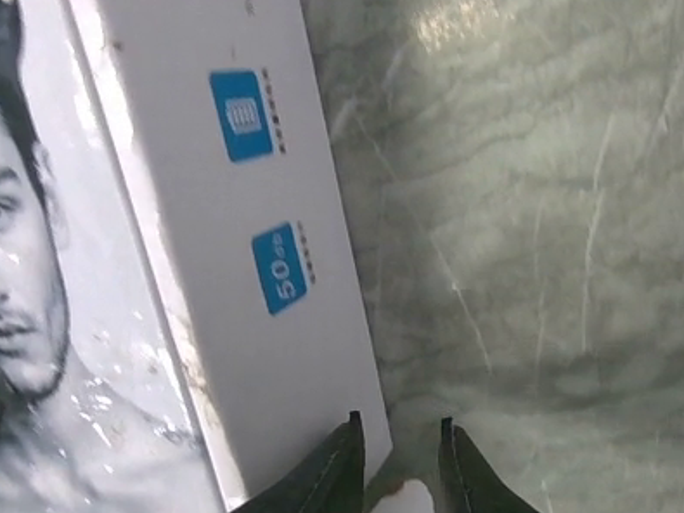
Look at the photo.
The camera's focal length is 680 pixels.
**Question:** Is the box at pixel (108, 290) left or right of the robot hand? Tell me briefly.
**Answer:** My answer: left.

